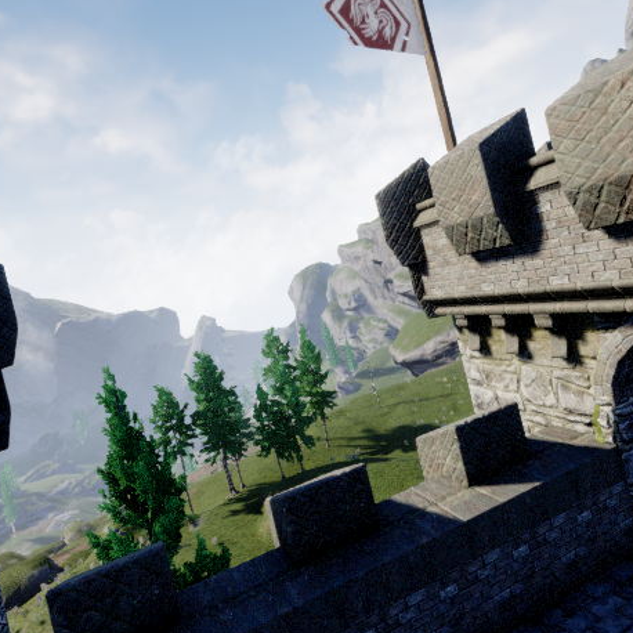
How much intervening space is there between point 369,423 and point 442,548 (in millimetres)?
49236

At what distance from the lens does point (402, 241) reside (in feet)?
34.1

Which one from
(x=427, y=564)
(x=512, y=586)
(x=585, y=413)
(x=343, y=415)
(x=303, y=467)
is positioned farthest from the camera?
(x=343, y=415)

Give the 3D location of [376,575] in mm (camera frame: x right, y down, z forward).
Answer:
(728, 3319, 6118)

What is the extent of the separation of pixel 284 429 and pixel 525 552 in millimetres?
33558

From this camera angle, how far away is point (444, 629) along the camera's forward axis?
6530 millimetres

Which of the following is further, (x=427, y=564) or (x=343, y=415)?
(x=343, y=415)

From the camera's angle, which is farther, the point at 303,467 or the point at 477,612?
the point at 303,467

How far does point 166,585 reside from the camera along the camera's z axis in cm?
562

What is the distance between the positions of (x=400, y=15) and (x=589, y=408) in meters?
8.65

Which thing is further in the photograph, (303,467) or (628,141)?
(303,467)

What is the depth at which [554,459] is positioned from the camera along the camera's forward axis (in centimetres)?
789

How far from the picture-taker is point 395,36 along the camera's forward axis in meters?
9.24

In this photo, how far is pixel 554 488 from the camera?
24.3 feet

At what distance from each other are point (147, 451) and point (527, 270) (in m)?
9.60

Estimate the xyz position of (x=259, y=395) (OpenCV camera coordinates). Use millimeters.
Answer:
(-5335, 6961, 39850)

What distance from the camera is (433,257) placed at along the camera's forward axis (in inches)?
398

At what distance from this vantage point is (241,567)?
21.6ft

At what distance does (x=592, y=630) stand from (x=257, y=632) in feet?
15.1

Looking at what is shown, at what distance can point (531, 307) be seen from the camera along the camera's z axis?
832cm

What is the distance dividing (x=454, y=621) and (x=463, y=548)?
946mm

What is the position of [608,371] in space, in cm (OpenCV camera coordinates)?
(465, 83, 779)

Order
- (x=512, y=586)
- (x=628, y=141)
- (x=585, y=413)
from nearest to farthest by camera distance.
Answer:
(x=628, y=141), (x=512, y=586), (x=585, y=413)
